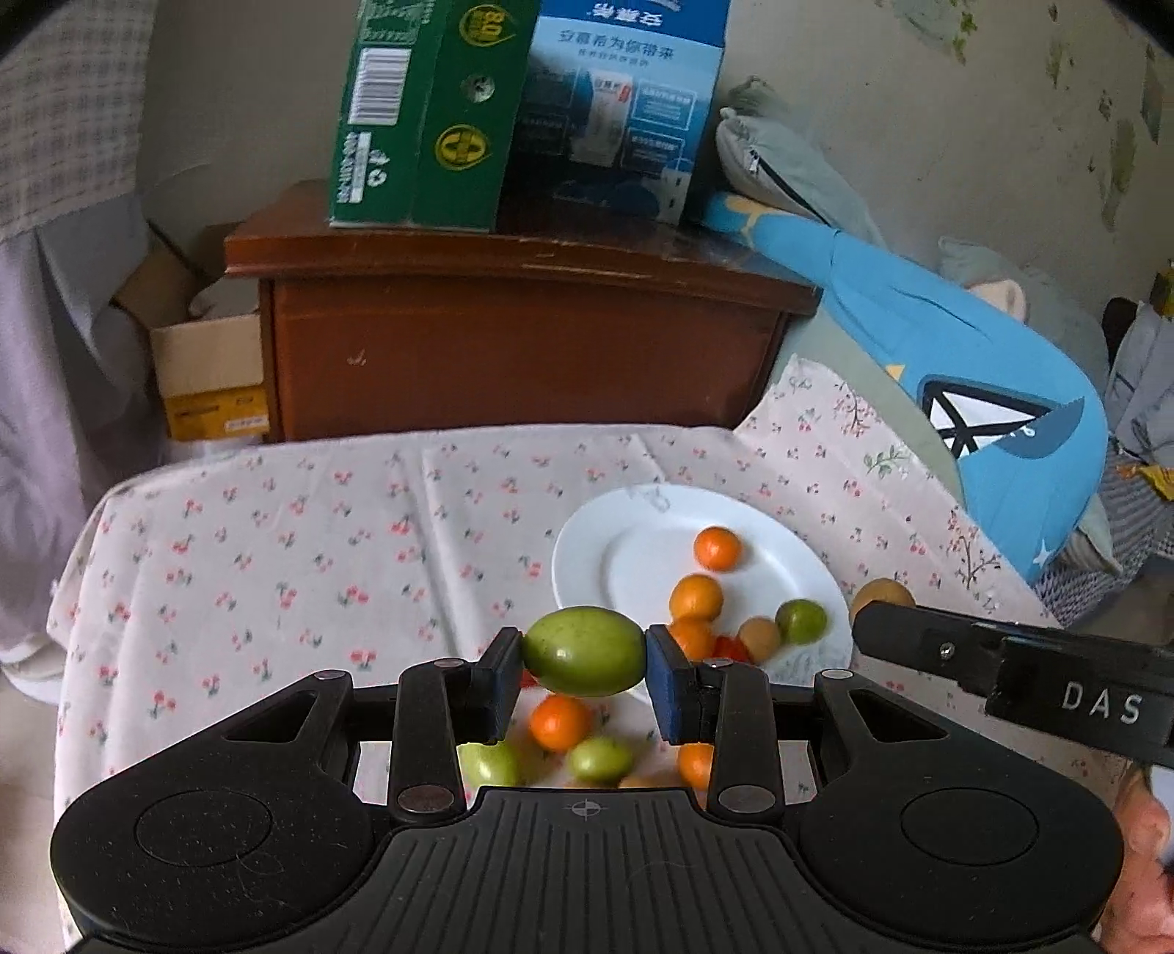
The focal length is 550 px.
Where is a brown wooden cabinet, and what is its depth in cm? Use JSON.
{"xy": [514, 345], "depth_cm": 40.5}
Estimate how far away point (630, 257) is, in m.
0.372
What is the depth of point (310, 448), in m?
0.375
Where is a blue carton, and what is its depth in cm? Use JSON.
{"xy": [624, 110], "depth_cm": 48.8}
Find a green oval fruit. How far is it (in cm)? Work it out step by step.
Position in the image: (585, 650)
Edge pixels: (583, 606), (583, 698)
Span in pixels = 698 − 606 = 92 px
Actual span ≈ 2.6 cm
Distance from the camera = focal length × actual span ÷ span in pixels = 550 × 2.6 ÷ 92 = 15.5 cm
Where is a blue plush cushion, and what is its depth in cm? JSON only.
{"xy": [990, 412], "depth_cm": 31.3}
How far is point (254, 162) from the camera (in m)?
0.519
